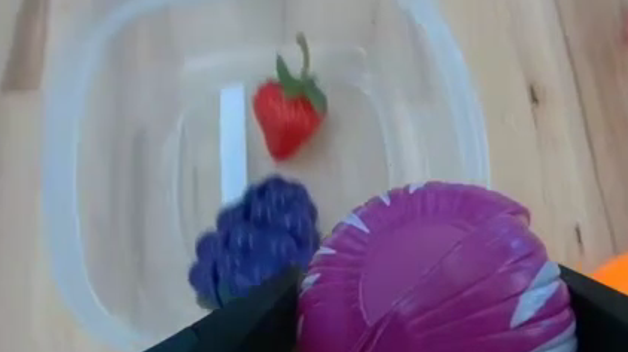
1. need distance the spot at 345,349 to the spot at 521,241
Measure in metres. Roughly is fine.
The distance is about 0.03 metres.
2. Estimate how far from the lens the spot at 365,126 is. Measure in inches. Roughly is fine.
The camera is 9 inches from the spot at 365,126.
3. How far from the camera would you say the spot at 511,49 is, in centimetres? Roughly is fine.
It's roughly 25 centimetres from the lens.
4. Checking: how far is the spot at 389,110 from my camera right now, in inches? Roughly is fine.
It's 10 inches away.
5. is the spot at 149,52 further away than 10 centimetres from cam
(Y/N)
Y
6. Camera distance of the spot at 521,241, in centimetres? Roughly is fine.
Around 8 centimetres.
